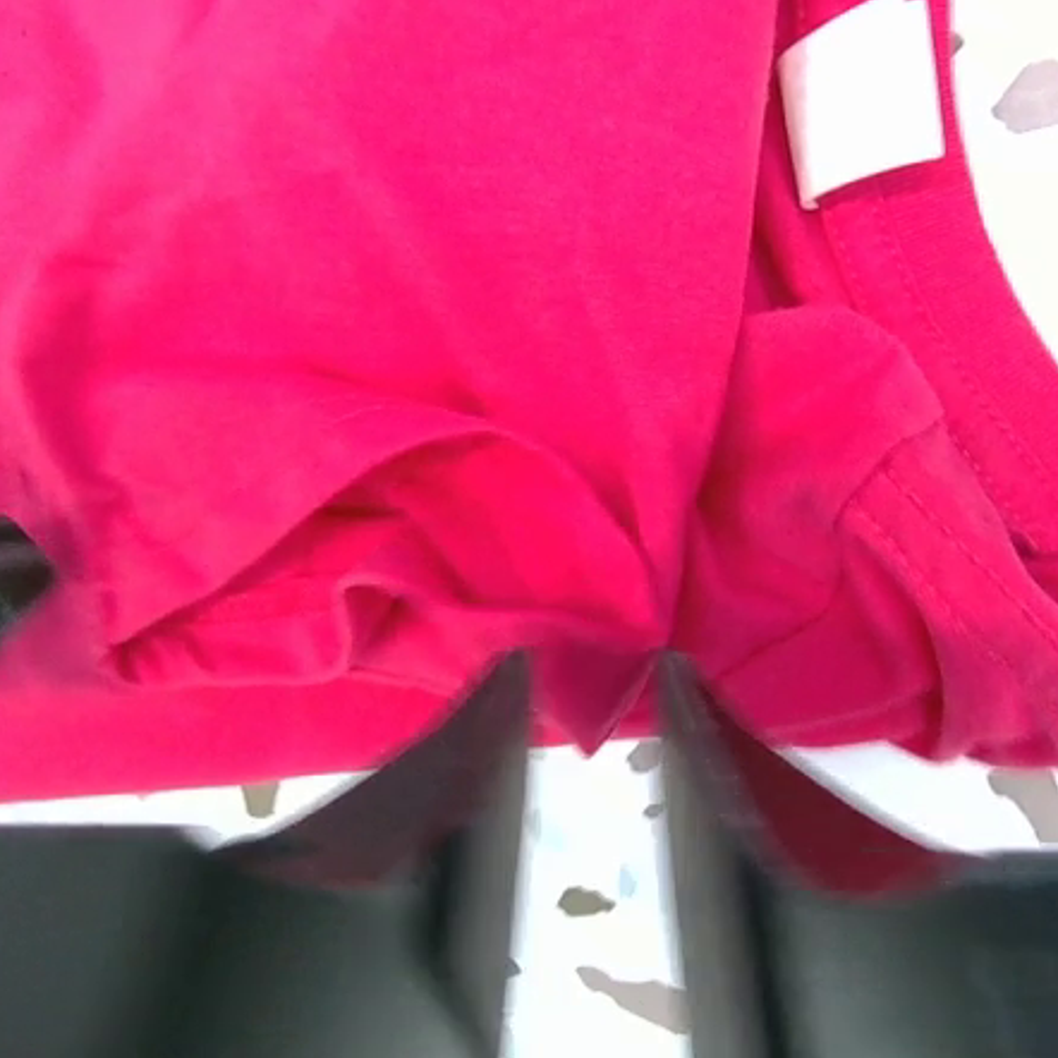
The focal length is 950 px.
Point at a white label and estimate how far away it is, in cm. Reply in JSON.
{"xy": [860, 77], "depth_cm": 15.0}
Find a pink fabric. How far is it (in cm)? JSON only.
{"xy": [333, 305], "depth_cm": 17.8}
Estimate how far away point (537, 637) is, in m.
0.159
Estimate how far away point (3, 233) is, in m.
0.197
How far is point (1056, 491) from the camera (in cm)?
16.4
